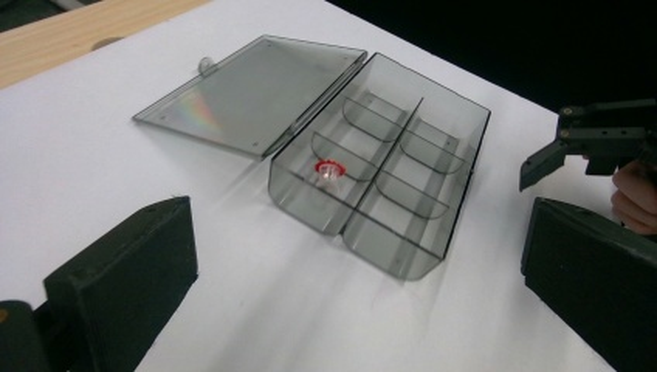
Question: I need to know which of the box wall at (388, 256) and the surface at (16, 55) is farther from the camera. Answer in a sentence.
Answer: Given the box wall at (388, 256) and the surface at (16, 55), the farther one from the lens is the surface at (16, 55).

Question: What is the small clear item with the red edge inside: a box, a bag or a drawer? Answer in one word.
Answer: Box

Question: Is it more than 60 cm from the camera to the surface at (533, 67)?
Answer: No

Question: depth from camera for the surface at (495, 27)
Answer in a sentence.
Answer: The surface at (495, 27) sits 46.9 cm from the camera.

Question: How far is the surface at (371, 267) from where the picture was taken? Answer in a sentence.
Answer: The surface at (371, 267) has a depth from the camera of 23.6 cm.

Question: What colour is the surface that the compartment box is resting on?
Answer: White

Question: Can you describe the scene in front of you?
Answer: An open, see-through plastic box with several compartments sits on a white surface, with its lid folded back. Most of the compartments are empty. My dark gripper jaws are at the lower left and right, and part of another dark device with someone's fingers shows at the right edge.

